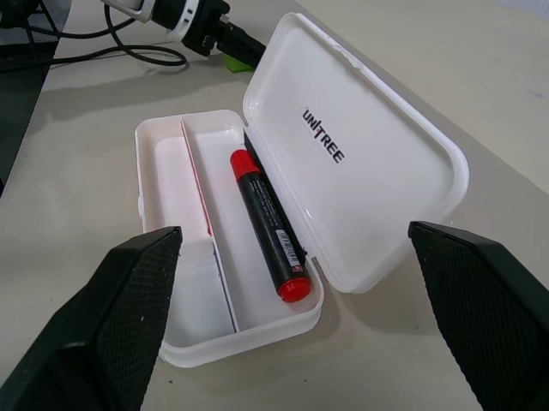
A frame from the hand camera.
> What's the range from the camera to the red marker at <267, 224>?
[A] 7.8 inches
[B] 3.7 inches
[A]
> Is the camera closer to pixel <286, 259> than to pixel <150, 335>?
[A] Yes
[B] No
[B]
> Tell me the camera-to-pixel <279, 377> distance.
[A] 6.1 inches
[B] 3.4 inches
[A]
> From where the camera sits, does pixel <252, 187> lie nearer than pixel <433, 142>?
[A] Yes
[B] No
[B]
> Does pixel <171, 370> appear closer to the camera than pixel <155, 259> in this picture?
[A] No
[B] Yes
[A]
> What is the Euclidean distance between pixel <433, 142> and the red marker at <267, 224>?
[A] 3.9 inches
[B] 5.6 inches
[A]
